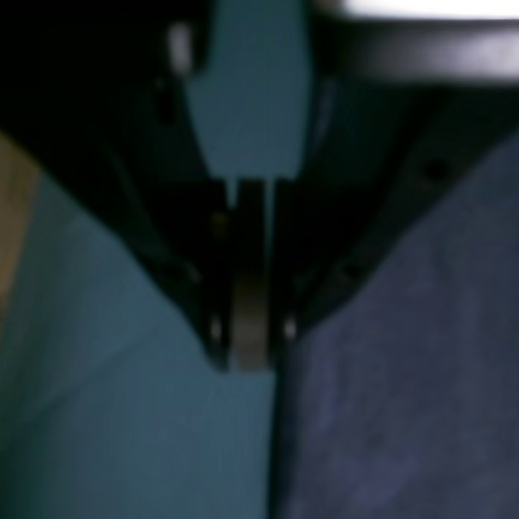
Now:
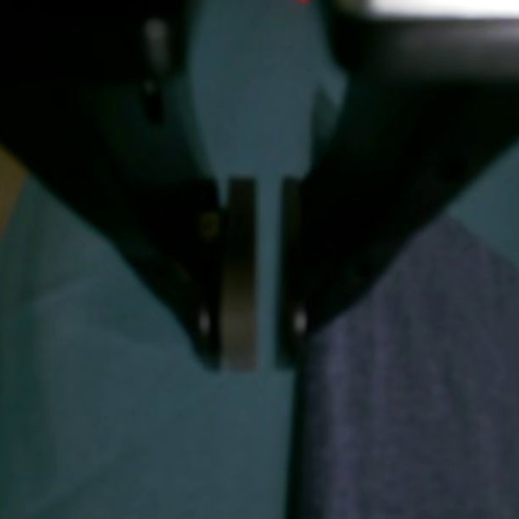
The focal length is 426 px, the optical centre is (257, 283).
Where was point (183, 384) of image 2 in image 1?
hidden
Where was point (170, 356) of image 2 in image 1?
hidden
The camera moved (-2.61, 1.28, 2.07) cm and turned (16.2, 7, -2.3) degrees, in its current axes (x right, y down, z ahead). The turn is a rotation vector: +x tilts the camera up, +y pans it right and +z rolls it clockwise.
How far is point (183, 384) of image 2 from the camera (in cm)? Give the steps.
Same point in image 1: hidden, so can't triangulate
Estimated depth ≈ 11.8 cm
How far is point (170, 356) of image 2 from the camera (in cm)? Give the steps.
Same point in image 1: hidden, so can't triangulate
Estimated depth ≈ 11.7 cm
